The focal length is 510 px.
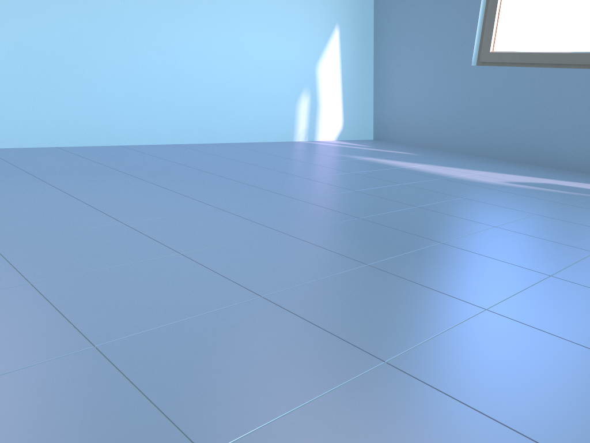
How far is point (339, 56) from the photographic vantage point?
4510 millimetres

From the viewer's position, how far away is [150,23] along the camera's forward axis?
330 cm

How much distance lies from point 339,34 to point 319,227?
10.4ft

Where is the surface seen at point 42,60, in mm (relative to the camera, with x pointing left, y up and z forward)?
(1456, 927, 2952)

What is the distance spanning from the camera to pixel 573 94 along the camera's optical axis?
3.63 meters

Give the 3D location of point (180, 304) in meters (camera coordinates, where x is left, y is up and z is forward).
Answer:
(0.25, -0.18, 1.10)

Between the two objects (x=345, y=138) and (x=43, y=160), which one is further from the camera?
(x=345, y=138)

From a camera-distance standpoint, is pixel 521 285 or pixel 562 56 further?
pixel 562 56

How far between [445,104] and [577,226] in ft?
8.30

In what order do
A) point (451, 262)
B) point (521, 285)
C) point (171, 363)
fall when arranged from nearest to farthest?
point (171, 363)
point (521, 285)
point (451, 262)

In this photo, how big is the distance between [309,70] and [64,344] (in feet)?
12.2

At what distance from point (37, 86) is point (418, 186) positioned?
2241 millimetres

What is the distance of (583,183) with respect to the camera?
318 cm

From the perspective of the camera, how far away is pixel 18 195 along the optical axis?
1.92 m

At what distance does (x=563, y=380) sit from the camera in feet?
3.00

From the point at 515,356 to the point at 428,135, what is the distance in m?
3.75

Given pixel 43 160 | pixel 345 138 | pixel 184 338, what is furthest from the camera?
pixel 345 138

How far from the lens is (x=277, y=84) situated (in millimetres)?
4065

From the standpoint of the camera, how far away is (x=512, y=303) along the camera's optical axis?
1.24 m

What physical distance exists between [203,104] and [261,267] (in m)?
2.59

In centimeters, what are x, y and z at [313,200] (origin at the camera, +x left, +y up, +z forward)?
(-8, 9, 218)

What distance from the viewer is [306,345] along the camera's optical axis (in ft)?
3.19

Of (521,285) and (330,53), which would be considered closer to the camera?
(521,285)
